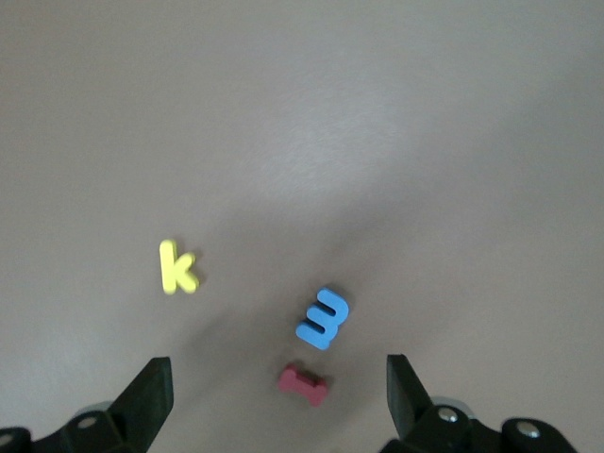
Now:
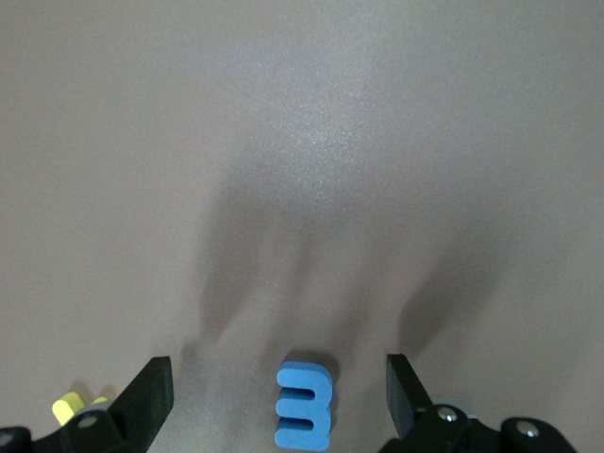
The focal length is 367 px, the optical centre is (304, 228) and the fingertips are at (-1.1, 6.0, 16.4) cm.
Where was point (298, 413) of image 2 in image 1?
[320, 321]
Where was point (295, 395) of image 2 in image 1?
[323, 310]
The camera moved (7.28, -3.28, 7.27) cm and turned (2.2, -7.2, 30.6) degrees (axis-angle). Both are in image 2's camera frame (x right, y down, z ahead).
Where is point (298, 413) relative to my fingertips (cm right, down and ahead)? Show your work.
Same point in image 1: (320, 321)
Lens distortion: small
Without the rotation = (320, 321) rotated by (-2.2, 7.2, -30.6) degrees = (416, 304)
Disparity in x = 416 − 298 = 118 px
Pixels from centre = 416 − 304 = 112 px
Depth = (focal length × move right − pixels from centre × move ahead) / disparity = (367 × 7.28 − 112 × 7.27) / 118 = (2671.76 − 814.24) / 118 = 1857.52 / 118 = 15.7 cm
Right of the camera = (x − centre x) × depth / focal length = (298 − 304) × 15.7 / 367 = -0.3 cm
Down from the camera = (y − centre y) × depth / focal length = (413 − 228) × 15.7 / 367 = 7.9 cm
From the fingertips = (right, down, depth) − fingertips = (-0.3, 7.9, 15.7) − (-1.1, 6.0, 16.4) = (0.8, 1.9, -0.7) cm
Is that point where the fingertips would close? no
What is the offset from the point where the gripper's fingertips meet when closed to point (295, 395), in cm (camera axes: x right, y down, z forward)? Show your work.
Same point in image 1: (323, 310)
Lens distortion: small
Without the rotation = (323, 310) rotated by (-2.2, 7.2, -30.6) degrees = (412, 292)
Disparity in x = 412 − 295 = 117 px
Pixels from centre = 412 − 304 = 108 px
Depth = (focal length × move right − pixels from centre × move ahead) / disparity = (367 × 7.28 − 108 × 7.27) / 117 = (2671.76 − 785.16) / 117 = 1886.6 / 117 = 16.1 cm
Right of the camera = (x − centre x) × depth / focal length = (295 − 304) × 16.1 / 367 = -0.4 cm
Down from the camera = (y − centre y) × depth / focal length = (395 − 228) × 16.1 / 367 = 7.3 cm
From the fingertips = (right, down, depth) − fingertips = (-0.4, 7.3, 16.1) − (-1.1, 6.0, 16.4) = (0.7, 1.3, -0.3) cm
Is that point where the fingertips would close? maybe
